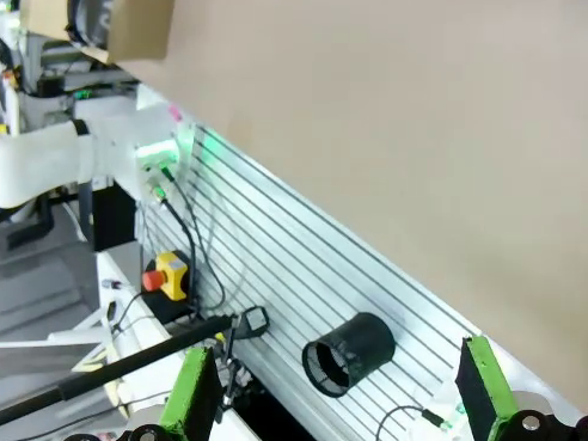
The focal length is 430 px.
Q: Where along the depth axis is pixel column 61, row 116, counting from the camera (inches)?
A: 85
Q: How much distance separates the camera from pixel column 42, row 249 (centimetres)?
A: 371
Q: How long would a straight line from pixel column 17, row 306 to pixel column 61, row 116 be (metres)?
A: 1.99
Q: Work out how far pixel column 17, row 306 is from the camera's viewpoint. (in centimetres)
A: 319
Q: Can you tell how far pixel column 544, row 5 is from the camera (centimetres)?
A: 22
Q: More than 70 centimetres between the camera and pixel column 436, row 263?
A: no
